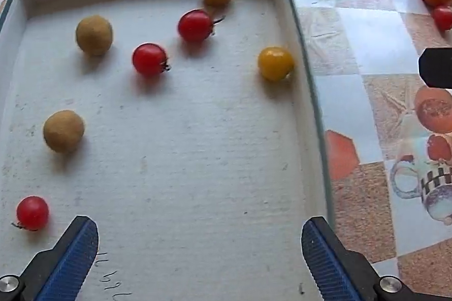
[request] open gripper how much for the red cherry tomato located at <149, 58>? (Unit: m)
[reply] 0.021
[request] Depth to the yellow tomato located at <276, 63>, please. (Unit: m)
[reply] 0.184
[request] How far away from the viewer does the red cherry tomato located at <149, 58> sit? (Unit: m)
[reply] 0.183
